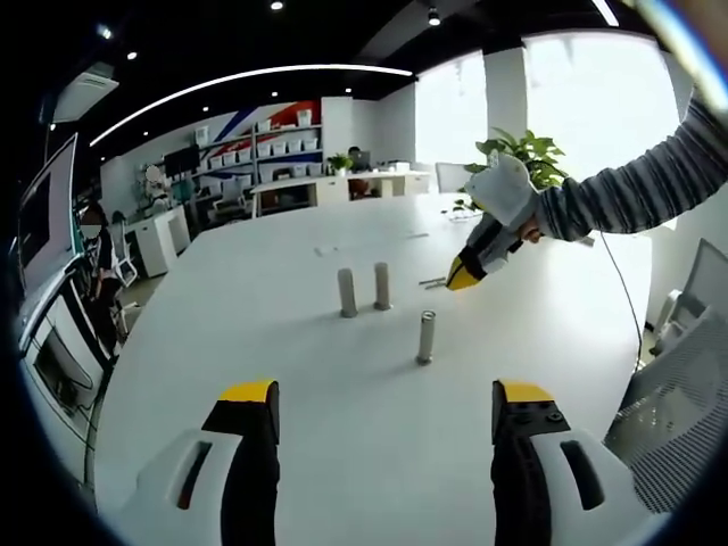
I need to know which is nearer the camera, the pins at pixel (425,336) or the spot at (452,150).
the pins at pixel (425,336)
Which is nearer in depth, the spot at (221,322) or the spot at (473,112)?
the spot at (221,322)
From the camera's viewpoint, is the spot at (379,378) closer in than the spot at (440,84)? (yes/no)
yes
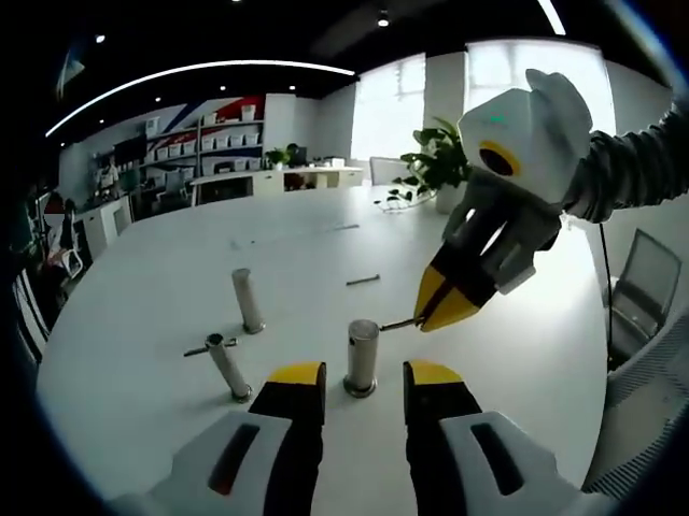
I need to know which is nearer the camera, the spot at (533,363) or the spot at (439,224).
the spot at (533,363)
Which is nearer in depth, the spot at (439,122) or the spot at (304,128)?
the spot at (439,122)
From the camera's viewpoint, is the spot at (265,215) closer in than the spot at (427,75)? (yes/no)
yes
